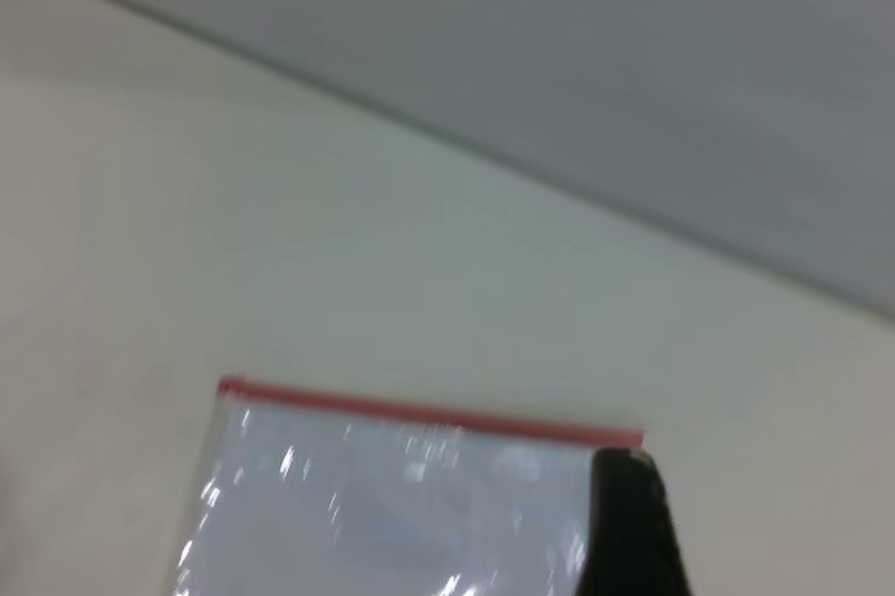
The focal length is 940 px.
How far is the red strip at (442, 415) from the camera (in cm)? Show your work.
Physical span ~ 31.6 cm
Endpoints: (218, 386), (641, 441)
Span in pixels = sqrt((641 - 218)**2 + (441 - 386)**2) = 427 px
Distance from the camera = focal length * physical span / span in pixels = 940 * 31.6 / 427 = 69.6 cm
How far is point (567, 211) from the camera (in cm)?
76.8
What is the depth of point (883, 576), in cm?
62.8
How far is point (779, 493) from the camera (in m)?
0.66
